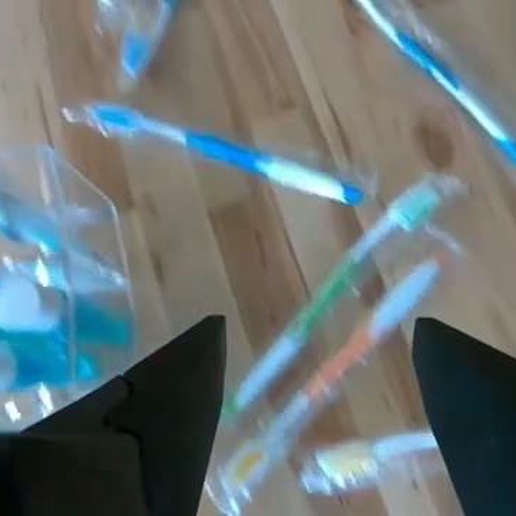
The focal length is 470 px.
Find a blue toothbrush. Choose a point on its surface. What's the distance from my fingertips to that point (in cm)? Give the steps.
Where the fingertips would meet: at (330, 343), depth ≈ 11.0 cm
Blue toothbrush: at (113, 119), depth ≈ 31.5 cm
Ahead = object depth - fingertip depth = 31.5 - 11.0 = 20.5 cm
Right of the fingertips ≈ -12.8 cm
Down from the fingertips ≈ -11.6 cm
Distance = √(ahead² + right² + down²) = √(20.5² + (-12.8)² + (-11.6)²) = 26.8 cm
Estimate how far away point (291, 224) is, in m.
0.29
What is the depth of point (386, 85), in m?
0.31
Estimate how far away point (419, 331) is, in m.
0.10
